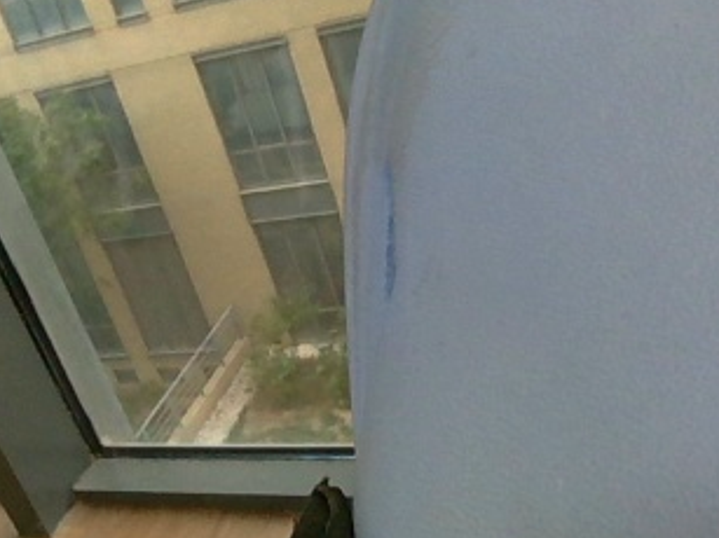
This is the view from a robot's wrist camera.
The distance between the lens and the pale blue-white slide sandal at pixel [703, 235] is 7.4 centimeters.
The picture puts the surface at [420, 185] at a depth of 9.1 centimeters.
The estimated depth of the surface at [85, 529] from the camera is 122.9 centimeters.
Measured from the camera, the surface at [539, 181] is 8.3 centimeters away.
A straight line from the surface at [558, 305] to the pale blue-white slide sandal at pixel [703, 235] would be 1.2 centimeters long.
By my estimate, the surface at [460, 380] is 7.9 centimeters from the camera.
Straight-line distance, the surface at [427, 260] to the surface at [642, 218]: 1.9 centimeters.
